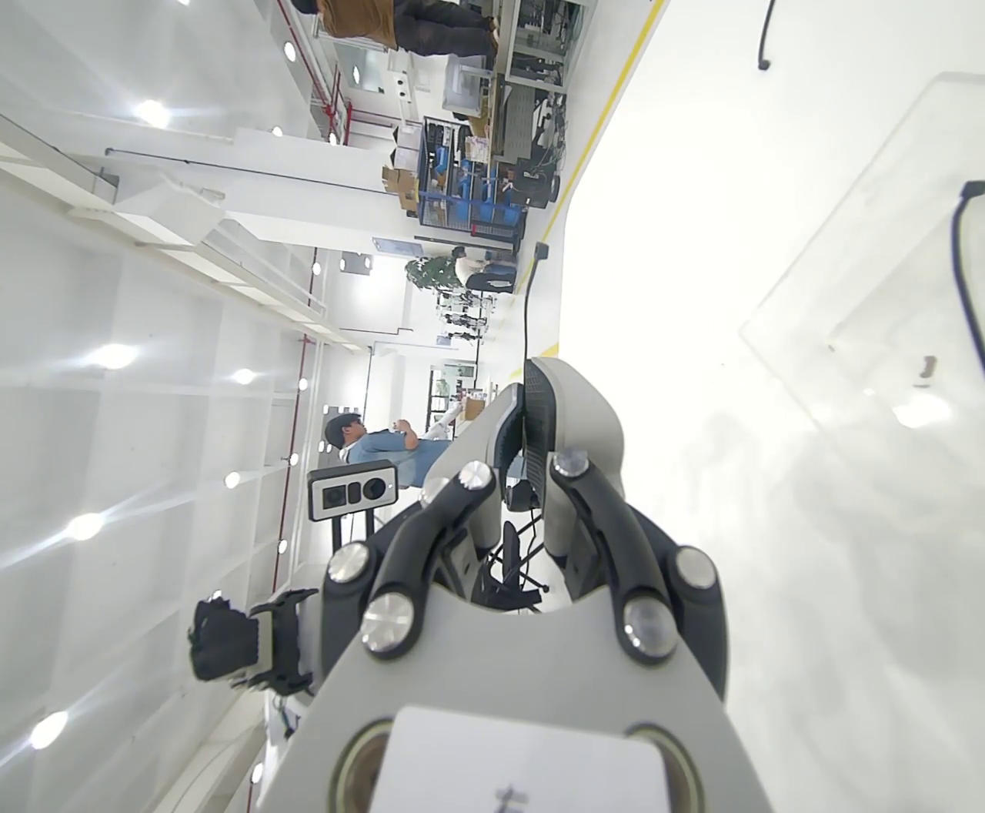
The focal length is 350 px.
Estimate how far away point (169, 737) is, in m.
3.750
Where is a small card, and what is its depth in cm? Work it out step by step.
Pixel: (446, 761)
Endpoints: (384, 759), (661, 759)
Apparent span = 661 - 384 = 277 px
Actual span ≈ 3.5 cm
Depth = focal length × actual span / apparent span = 350 × 3.5 / 277 = 4.4 cm
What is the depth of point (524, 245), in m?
4.661
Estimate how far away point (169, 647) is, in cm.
378.7
